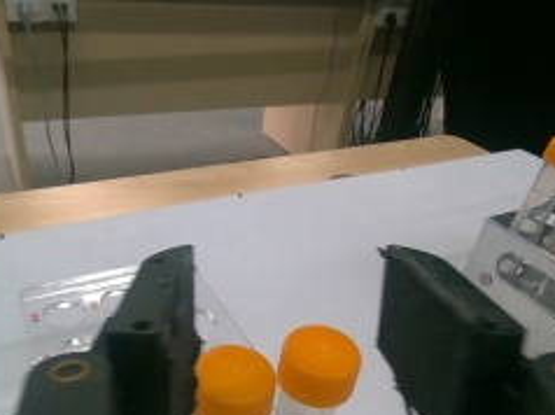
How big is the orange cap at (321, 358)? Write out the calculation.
True span ≈ 2.1 cm
Endpoints: (306, 405), (331, 329)
Span in the image = sqrt((331 - 306)^2 + (405 - 329)^2) = 80 px
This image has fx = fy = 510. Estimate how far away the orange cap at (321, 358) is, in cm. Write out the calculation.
Depth = focal length * true span / span in the image = 510 * 2.1 / 80 = 13.4 cm
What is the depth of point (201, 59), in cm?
153.6
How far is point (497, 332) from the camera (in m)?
0.074
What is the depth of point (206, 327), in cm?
21.1
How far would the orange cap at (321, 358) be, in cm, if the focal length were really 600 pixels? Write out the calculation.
Depth = focal length * true span / span in the image = 600 * 2.1 / 80 = 15.8 cm
